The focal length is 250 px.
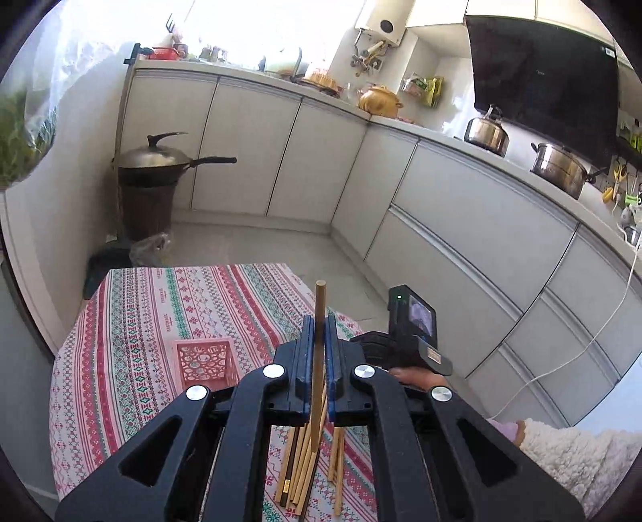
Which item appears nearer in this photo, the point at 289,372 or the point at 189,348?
the point at 289,372

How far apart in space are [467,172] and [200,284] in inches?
34.67

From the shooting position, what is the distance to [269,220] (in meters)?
1.31

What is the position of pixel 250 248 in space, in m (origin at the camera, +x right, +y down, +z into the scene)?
(-0.335, -0.066, 1.143)

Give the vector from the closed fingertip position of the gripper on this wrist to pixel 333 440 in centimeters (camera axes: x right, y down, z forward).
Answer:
(1.7, 21.7, 15.4)

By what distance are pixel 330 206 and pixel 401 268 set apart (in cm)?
60.5

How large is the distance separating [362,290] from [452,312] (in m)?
0.47

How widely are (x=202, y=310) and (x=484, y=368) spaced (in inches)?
33.08

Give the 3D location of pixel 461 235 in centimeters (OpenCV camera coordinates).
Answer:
(48.6, -9.3, 75.9)

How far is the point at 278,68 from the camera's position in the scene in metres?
1.12

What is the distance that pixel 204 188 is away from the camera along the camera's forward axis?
3.428 ft

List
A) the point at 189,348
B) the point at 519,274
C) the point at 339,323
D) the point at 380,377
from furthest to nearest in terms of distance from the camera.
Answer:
the point at 519,274 → the point at 339,323 → the point at 189,348 → the point at 380,377

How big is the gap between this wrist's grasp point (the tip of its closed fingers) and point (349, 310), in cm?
88.9

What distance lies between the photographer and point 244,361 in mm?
363

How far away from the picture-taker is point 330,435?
0.980 ft

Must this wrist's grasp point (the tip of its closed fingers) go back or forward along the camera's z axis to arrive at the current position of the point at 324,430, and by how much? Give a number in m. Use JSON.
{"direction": "forward", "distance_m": 0.174}

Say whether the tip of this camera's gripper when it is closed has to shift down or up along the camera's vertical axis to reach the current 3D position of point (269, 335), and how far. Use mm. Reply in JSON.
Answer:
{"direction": "down", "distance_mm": 94}

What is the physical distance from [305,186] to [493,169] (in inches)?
36.10

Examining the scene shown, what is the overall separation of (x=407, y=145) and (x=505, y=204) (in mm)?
528

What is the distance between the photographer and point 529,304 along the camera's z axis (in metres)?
0.53

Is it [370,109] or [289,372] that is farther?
[370,109]

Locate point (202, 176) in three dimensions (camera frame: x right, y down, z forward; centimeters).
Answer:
(-54.7, -39.8, 100.4)

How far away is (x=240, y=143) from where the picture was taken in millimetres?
989

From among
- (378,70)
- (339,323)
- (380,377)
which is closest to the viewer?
(380,377)

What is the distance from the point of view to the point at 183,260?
0.89m

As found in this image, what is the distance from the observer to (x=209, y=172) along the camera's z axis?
100.9 cm
